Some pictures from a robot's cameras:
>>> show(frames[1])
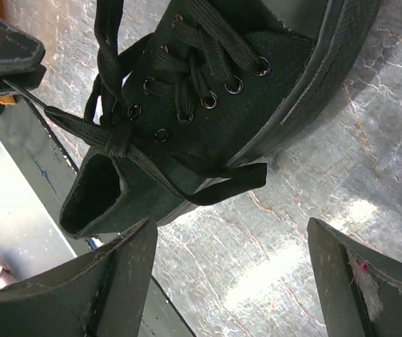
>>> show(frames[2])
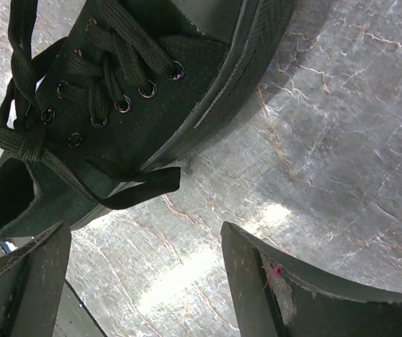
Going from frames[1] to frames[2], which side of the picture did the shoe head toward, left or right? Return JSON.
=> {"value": "left"}
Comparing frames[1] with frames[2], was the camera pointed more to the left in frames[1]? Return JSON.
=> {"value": "yes"}
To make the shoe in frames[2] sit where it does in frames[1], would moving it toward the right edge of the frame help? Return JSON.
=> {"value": "yes"}
